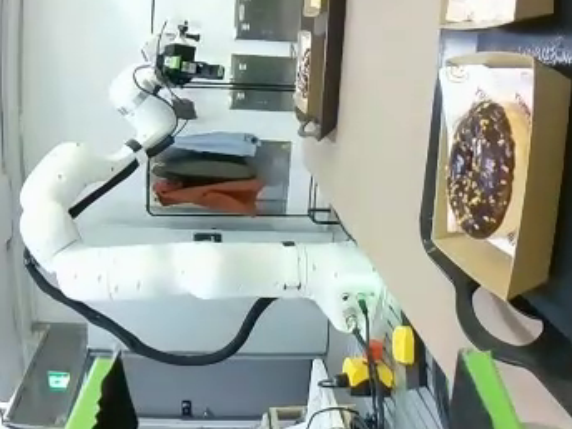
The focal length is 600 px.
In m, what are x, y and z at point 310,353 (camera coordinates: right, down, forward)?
(0.201, 1.158, 4.940)

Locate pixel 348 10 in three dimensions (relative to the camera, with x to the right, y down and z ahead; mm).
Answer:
(96, -311, 884)

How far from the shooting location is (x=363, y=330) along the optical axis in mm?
1133

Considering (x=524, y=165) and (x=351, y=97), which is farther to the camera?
(x=351, y=97)

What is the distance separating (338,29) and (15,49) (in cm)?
384.6

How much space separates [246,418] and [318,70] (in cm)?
448.3

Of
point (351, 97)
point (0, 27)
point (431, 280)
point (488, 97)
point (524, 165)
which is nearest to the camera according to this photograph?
point (524, 165)

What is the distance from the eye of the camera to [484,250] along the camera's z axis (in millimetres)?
396

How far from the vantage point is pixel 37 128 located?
14.175 feet

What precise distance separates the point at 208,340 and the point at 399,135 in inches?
168.49

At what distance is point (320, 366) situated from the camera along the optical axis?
4.820ft

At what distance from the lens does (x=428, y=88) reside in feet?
1.863

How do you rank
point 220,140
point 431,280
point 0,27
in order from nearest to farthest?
1. point 431,280
2. point 0,27
3. point 220,140

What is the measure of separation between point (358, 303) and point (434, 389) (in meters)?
0.312

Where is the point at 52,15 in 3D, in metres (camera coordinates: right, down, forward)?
(-1.757, -1.486, 4.137)

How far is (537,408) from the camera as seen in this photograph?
35.7 cm

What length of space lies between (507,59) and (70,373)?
5.008 m

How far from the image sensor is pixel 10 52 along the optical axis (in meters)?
3.976

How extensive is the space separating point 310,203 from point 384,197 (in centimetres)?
396.6

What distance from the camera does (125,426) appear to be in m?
0.121

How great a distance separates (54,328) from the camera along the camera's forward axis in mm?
4941

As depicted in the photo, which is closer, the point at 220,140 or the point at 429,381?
the point at 429,381

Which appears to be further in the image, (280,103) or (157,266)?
(280,103)
